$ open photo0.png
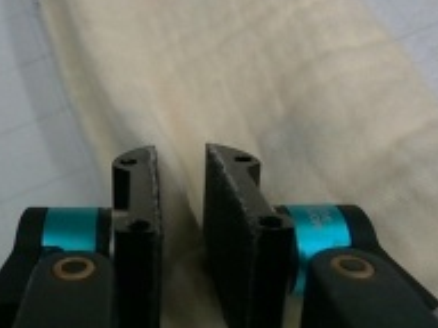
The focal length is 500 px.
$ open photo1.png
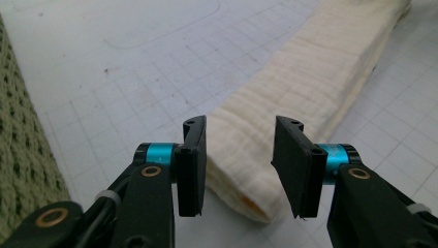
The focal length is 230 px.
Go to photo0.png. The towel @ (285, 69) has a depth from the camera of 0.138 meters.
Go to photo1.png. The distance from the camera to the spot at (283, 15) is 0.260 meters.
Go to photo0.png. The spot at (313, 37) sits 0.142 meters from the camera.
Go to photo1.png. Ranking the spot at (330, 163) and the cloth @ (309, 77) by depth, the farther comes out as the cloth @ (309, 77).
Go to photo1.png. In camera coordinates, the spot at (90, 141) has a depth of 0.166 meters.
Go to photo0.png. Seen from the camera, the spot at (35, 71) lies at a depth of 0.135 meters.
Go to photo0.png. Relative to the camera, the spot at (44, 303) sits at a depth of 0.058 meters.
